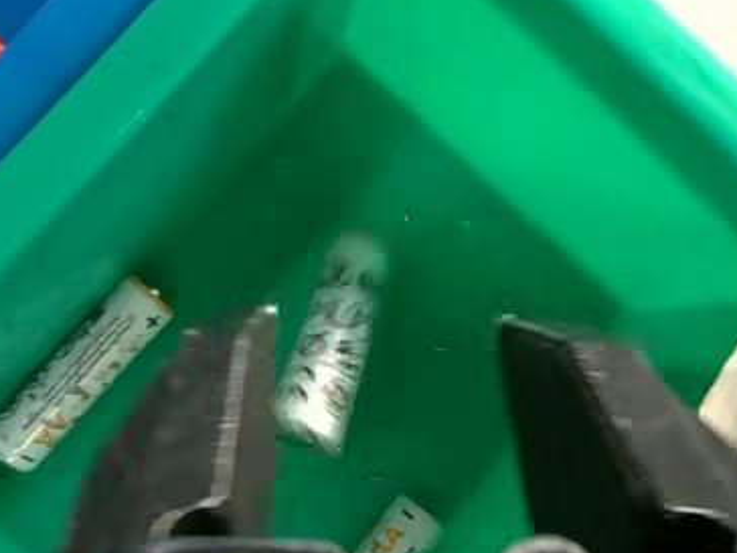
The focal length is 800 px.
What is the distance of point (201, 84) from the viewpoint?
0.120 meters

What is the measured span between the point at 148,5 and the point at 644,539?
0.327ft

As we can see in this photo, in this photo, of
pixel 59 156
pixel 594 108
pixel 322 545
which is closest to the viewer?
pixel 322 545

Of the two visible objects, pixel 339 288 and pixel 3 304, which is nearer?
pixel 3 304

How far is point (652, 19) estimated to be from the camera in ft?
0.394

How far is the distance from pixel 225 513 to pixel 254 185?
140mm

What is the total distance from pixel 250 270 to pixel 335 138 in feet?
0.132

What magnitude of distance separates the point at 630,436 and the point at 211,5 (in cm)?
8.1

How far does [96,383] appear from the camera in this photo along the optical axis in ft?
0.575

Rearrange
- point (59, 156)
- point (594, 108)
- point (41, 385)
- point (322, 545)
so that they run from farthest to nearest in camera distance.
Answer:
point (41, 385) → point (594, 108) → point (59, 156) → point (322, 545)

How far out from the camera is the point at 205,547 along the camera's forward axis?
2.32 inches

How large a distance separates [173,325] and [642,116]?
0.117 metres

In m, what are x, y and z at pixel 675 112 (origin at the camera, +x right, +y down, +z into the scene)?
(0.046, -0.024, 0.122)

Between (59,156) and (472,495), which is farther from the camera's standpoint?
(472,495)

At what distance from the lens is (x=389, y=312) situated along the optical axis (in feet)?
0.663

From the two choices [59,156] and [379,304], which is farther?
[379,304]

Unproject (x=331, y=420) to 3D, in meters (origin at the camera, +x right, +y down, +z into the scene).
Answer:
(-0.009, 0.034, 0.186)

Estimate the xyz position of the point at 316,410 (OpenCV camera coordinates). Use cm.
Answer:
(-1.2, 3.1, 18.5)

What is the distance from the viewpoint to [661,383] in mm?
85

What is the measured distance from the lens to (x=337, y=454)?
0.628 feet

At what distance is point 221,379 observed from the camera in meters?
0.084

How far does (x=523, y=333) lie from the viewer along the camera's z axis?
11.3 centimetres
